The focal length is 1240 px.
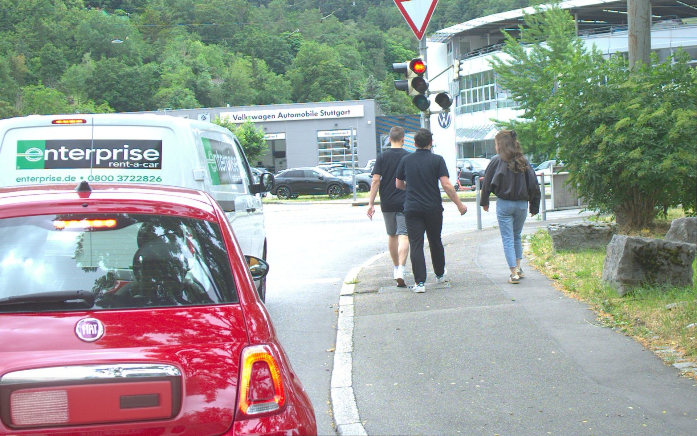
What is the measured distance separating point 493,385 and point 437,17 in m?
12.1

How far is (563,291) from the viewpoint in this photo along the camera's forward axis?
12.8 metres

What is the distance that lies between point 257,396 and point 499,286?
30.9 ft

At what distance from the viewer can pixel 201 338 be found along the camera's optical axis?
4.27 m

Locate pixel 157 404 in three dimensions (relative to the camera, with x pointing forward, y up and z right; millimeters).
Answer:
(4181, -639, -633)

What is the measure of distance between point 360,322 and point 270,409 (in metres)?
7.31

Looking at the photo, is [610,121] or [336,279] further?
[610,121]

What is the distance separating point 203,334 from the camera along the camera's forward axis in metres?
4.29

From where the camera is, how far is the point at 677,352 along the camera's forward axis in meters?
9.08

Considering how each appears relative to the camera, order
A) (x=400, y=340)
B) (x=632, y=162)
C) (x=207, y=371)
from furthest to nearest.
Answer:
1. (x=632, y=162)
2. (x=400, y=340)
3. (x=207, y=371)

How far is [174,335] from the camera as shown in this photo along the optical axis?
14.0 ft

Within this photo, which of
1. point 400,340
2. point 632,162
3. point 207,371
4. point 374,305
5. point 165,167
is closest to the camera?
point 207,371

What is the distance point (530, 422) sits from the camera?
7.17 m

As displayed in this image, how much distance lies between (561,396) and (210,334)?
13.3ft

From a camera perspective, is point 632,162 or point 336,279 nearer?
point 336,279

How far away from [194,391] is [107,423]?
30 cm

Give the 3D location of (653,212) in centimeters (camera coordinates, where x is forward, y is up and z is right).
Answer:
(1859, 2, 459)

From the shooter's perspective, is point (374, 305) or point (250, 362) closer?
point (250, 362)

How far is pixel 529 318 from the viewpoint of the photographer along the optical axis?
10.9m

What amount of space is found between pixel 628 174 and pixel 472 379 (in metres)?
10.3

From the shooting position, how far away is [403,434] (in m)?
6.98

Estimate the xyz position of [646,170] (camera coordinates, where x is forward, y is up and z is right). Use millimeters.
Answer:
(17388, 602, 4194)

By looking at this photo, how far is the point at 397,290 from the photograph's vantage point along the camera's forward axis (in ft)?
45.0
